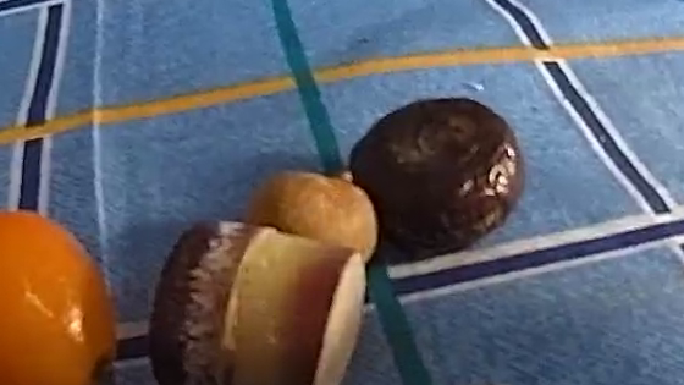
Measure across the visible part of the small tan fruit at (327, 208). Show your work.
Real size ≈ 2.5 cm
Edge pixels: (262, 186), (378, 226)
Size in pixels = √((378 - 262)² + (226 - 186)²) = 123 px
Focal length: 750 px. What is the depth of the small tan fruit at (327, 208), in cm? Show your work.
Distance from the camera = focal length · real size / size in pixels = 750 · 2.5 / 123 = 15.2 cm
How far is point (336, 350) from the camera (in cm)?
12.6
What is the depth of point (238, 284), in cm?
12.0
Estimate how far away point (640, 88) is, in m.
0.220
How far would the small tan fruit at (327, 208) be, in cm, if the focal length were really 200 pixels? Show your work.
Distance from the camera = focal length · real size / size in pixels = 200 · 2.5 / 123 = 4.1 cm
